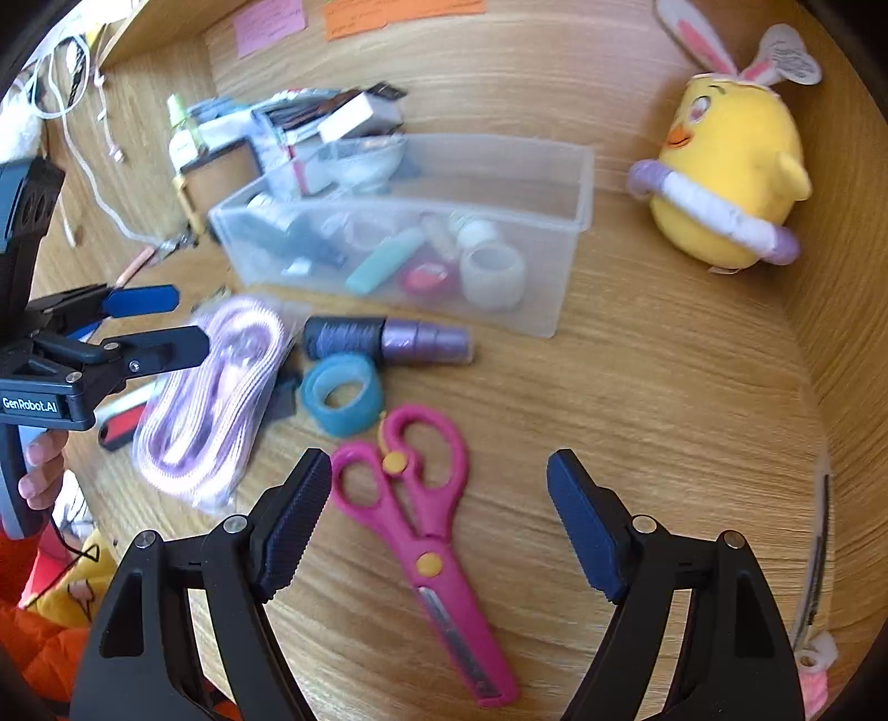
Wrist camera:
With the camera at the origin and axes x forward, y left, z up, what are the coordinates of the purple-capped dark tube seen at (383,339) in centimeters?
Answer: (16.9, 2.7, 1.5)
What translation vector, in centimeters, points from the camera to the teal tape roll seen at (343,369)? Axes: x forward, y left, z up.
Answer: (16.9, 4.7, 0.0)
